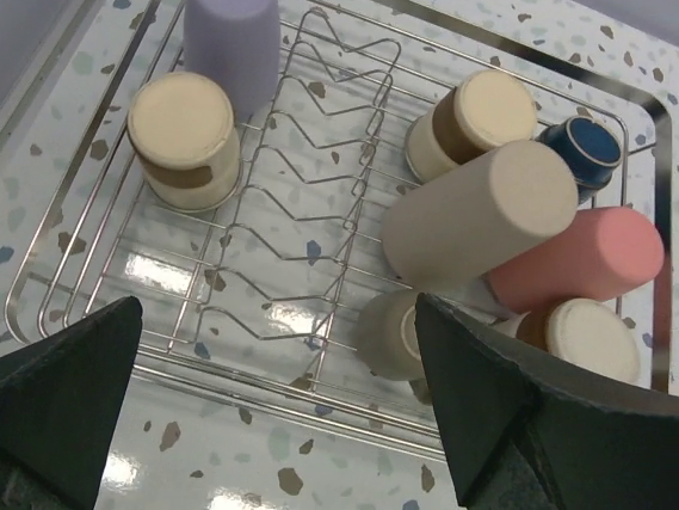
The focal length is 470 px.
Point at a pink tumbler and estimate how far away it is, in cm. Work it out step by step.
Pixel: (579, 259)
Edge pixels: (499, 301), (654, 227)
Size in the image = sqrt((654 - 499)**2 + (301 - 227)**2) = 172 px
Physical size ~ 12.3 cm
Depth = focal length * physical size / size in the image = 470 * 12.3 / 172 = 33.6 cm
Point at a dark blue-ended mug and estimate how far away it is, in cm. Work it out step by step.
Pixel: (584, 152)
Edge pixels: (565, 122), (607, 183)
Size in the image = sqrt((607 - 565)**2 + (183 - 122)**2) = 74 px
Physical size ~ 5.7 cm
Depth = focal length * physical size / size in the image = 470 * 5.7 / 74 = 36.2 cm
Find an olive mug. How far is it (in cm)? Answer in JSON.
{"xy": [393, 337], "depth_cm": 30.7}
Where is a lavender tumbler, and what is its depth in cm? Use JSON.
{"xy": [227, 25], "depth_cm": 29.2}
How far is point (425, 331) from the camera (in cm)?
13.8
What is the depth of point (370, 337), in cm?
32.9
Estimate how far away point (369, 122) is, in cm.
44.1
